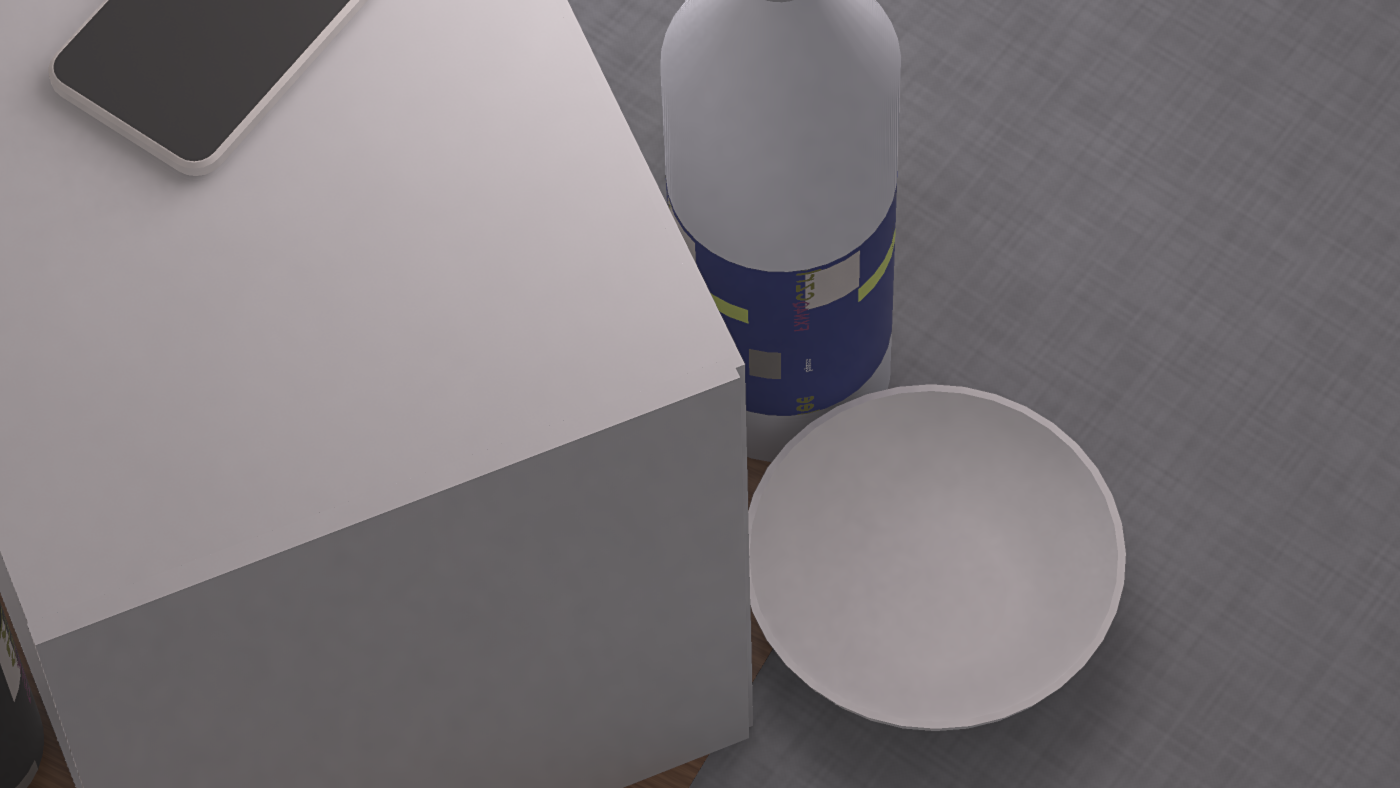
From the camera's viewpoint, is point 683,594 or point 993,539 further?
point 993,539

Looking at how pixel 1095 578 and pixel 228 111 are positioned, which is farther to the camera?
pixel 1095 578

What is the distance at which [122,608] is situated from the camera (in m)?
1.53

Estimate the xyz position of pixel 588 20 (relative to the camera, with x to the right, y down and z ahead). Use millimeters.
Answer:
(-48, -159, 1990)

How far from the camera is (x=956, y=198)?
1945 millimetres

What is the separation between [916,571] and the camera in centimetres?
185.7

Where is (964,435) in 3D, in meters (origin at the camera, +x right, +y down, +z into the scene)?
(0.106, 0.017, 1.864)

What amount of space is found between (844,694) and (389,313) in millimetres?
315

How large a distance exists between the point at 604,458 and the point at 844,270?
0.21m

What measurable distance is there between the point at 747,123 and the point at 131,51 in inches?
8.73

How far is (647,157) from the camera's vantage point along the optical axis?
6.421 ft

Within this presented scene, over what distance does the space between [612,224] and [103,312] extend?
6.93 inches

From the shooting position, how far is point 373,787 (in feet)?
5.66

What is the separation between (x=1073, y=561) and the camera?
184.5 centimetres

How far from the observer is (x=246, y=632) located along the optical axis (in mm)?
1579

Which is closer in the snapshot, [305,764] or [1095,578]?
[305,764]

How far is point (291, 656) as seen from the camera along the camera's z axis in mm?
1608

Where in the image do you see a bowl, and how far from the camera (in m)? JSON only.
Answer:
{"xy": [934, 557], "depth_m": 1.860}
